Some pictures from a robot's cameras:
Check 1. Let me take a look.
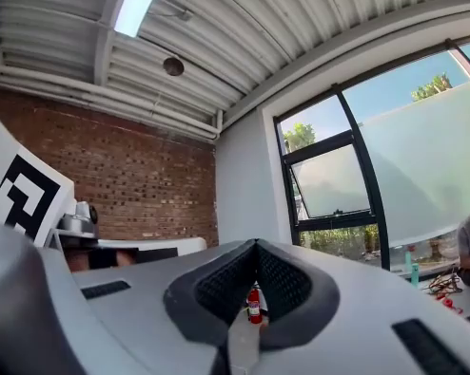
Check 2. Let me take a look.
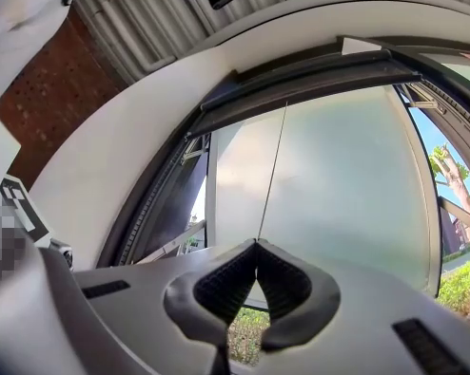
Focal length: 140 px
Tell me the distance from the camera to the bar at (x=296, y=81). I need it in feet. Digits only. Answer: 1.3
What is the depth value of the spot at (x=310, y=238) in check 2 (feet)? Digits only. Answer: 1.3
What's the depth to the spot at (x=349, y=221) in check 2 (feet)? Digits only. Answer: 1.1
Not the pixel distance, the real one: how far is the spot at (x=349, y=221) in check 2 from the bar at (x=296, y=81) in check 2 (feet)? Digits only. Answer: 1.7
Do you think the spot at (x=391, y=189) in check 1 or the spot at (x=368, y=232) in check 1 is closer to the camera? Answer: spot at (x=391, y=189) in check 1
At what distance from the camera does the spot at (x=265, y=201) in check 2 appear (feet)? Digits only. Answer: 1.6
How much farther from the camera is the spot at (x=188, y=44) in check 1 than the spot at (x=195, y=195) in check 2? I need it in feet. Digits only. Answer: 1.4
